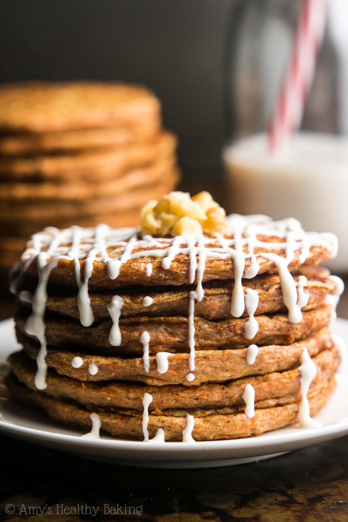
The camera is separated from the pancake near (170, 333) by 12.8 inches.
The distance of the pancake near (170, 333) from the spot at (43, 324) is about 1.8 inches.
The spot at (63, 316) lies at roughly 13.5 inches from the camera.
